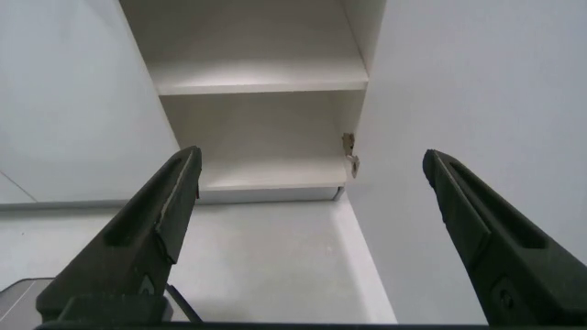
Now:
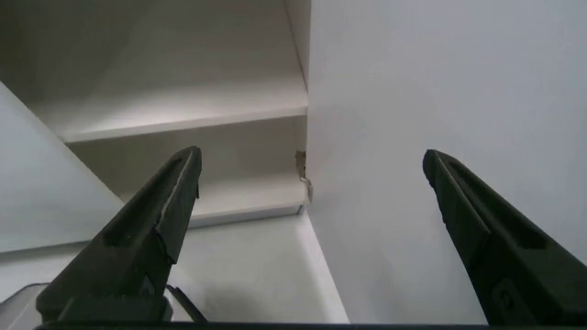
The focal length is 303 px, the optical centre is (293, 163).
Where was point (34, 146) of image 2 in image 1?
[135, 93]
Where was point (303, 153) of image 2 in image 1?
[350, 135]
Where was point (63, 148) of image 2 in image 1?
[157, 99]
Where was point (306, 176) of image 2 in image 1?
[353, 154]
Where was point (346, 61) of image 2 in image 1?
[422, 24]
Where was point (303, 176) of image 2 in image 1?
[349, 154]
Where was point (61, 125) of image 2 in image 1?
[157, 80]
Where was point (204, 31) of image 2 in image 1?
[275, 20]
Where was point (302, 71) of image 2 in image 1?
[362, 55]
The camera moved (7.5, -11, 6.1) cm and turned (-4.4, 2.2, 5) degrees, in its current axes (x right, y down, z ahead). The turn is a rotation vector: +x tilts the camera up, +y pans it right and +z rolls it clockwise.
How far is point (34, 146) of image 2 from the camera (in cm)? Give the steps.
Match in image 1: (135, 93)
Lens distortion: small
Corrected for the turn = (135, 93) rotated by (4.4, -2.2, -5) degrees = (110, 81)
Parallax in x = 110 − 34 = 76 px
Pixels from centre = 110 − 293 = -183 px
Depth = (focal length × move right − pixels from centre × move ahead) / parallax = (303 × 7.5 − (-183) × 6.1) / 76 = (2272.5 − (-1116.3)) / 76 = 3388.8 / 76 = 44.6 cm
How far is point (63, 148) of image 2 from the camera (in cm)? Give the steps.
Match in image 1: (157, 99)
Lens distortion: small
Corrected for the turn = (157, 99) rotated by (4.4, -2.2, -5) degrees = (134, 86)
Parallax in x = 134 − 63 = 71 px
Pixels from centre = 134 − 293 = -159 px
Depth = (focal length × move right − pixels from centre × move ahead) / parallax = (303 × 7.5 − (-159) × 6.1) / 71 = (2272.5 − (-969.9)) / 71 = 3242.4 / 71 = 45.7 cm
